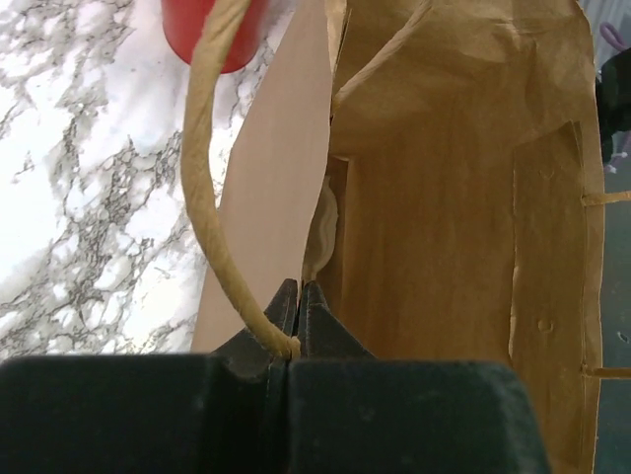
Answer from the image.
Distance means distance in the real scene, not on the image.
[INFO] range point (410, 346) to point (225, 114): 321 mm
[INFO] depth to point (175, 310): 392 mm
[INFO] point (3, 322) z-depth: 348 mm
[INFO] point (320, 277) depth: 349 mm
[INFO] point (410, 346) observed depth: 255 mm
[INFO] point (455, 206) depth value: 234 mm
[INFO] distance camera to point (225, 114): 430 mm
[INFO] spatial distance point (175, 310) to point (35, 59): 285 mm
